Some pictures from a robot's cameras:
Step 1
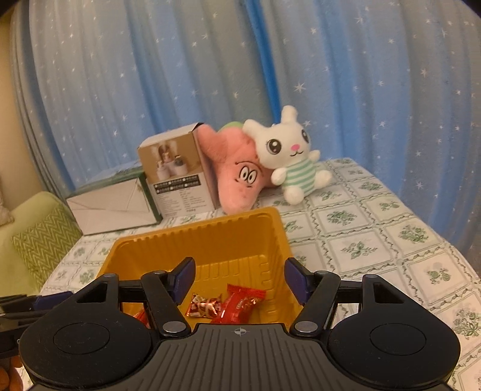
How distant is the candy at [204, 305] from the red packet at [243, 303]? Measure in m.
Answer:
0.053 m
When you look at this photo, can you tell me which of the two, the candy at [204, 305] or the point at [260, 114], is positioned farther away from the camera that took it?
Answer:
the point at [260, 114]
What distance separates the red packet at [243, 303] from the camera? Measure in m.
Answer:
0.241 m
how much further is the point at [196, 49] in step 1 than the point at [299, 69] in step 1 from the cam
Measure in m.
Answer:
0.075 m
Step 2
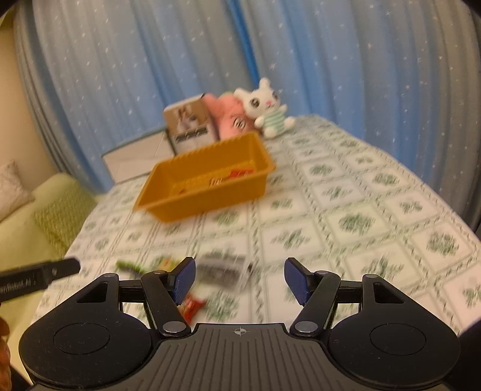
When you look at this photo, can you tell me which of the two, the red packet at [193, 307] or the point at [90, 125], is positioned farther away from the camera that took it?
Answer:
the point at [90, 125]
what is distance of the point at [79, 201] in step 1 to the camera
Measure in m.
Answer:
0.480 m
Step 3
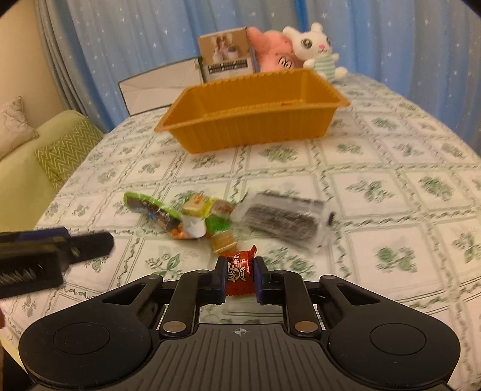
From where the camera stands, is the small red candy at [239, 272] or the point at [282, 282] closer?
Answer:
the point at [282, 282]
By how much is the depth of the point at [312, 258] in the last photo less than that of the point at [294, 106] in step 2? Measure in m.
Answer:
0.619 m
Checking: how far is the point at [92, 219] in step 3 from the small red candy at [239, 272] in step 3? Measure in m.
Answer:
0.258 m
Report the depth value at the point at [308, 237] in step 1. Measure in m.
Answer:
0.347 m
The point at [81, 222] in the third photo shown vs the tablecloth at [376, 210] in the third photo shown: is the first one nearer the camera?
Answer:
no
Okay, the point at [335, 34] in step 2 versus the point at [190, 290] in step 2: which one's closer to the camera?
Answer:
the point at [190, 290] in step 2
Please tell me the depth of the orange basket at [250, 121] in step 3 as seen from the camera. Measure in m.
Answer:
0.282 m
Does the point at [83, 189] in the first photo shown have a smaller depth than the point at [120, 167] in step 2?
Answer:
yes
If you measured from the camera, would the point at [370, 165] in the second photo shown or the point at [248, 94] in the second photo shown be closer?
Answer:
the point at [370, 165] in the second photo shown
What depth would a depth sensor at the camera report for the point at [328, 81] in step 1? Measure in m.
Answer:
0.495 m
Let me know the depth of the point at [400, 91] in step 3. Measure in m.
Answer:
0.627 m
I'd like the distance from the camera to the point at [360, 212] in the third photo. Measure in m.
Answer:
0.197 m
